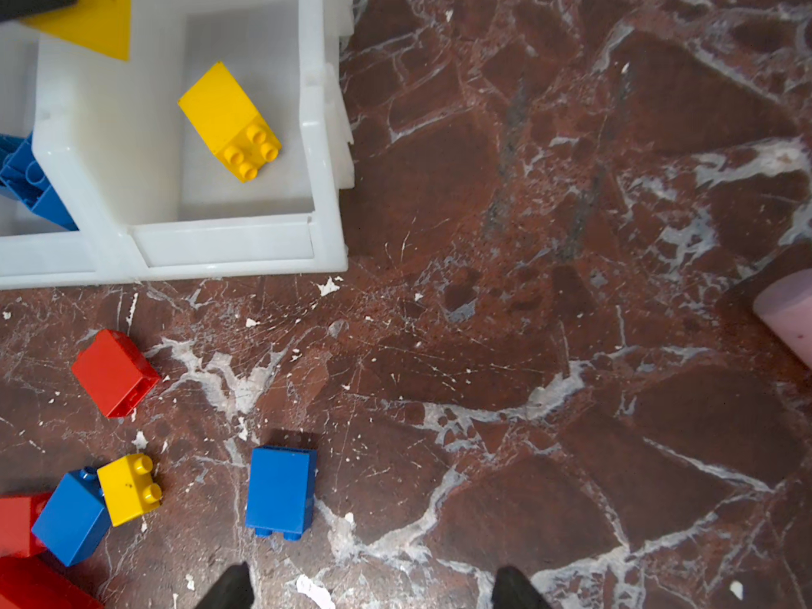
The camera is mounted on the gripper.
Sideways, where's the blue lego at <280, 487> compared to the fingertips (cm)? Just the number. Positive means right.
-4.3

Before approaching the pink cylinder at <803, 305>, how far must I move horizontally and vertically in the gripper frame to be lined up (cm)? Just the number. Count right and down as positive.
(18.1, -3.1)

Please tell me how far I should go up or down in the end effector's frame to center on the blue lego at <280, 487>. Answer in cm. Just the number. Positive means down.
6.4

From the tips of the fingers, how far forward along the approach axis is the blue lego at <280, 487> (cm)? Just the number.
9.6

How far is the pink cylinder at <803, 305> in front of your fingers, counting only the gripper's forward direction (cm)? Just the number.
9.1

